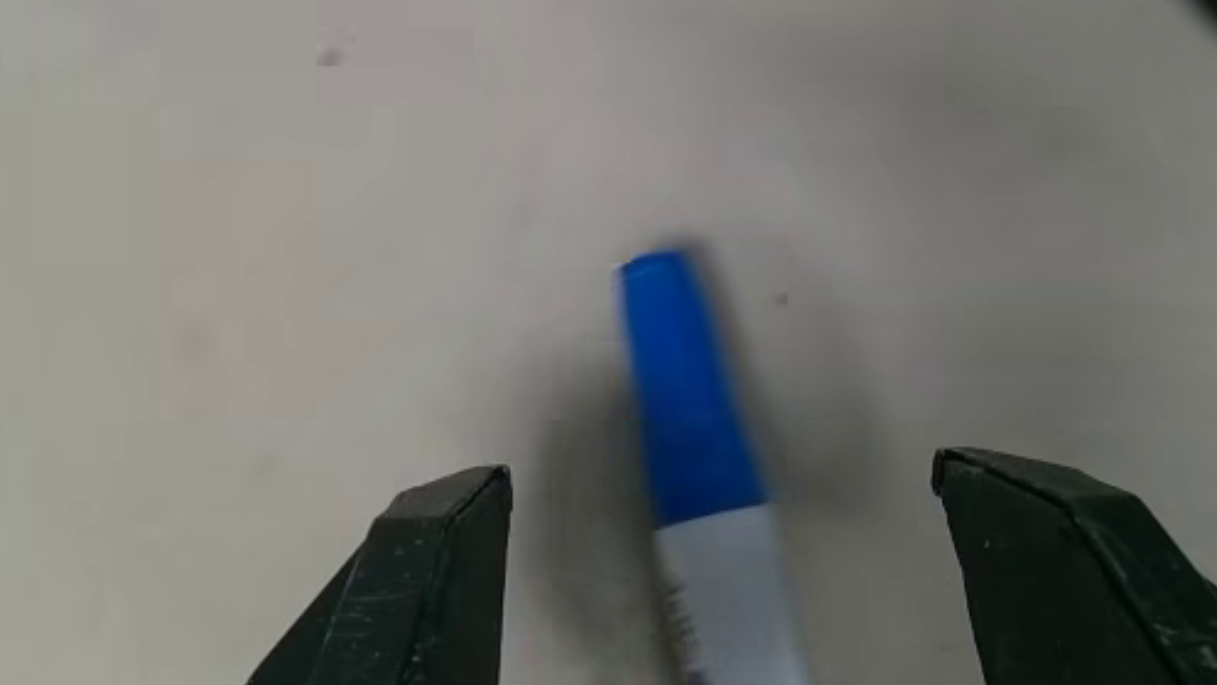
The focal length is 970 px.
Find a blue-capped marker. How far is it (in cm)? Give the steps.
Pixel: (707, 502)
Edge pixels: (672, 629), (789, 602)
Span in pixels = sqrt((789 - 672)^2 + (629 - 602)^2) = 120 px
Real span ≈ 1.3 cm
Distance from the camera = focal length * real span / span in pixels = 970 * 1.3 / 120 = 10.5 cm
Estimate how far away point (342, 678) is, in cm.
6.6
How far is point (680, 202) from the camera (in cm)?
13.7
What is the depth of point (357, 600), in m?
0.072
